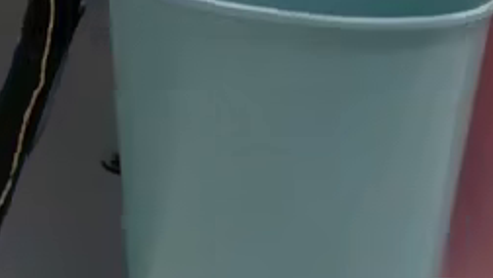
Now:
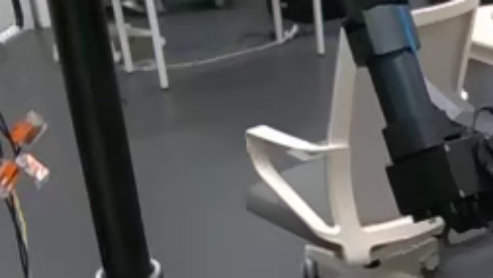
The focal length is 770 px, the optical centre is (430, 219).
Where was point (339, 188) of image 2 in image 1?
hidden
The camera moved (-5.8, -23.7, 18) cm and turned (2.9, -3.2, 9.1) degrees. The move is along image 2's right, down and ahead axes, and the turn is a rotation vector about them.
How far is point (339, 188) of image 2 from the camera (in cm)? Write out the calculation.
Same point in image 1: hidden, so can't triangulate
Estimated depth ≈ 178.0 cm
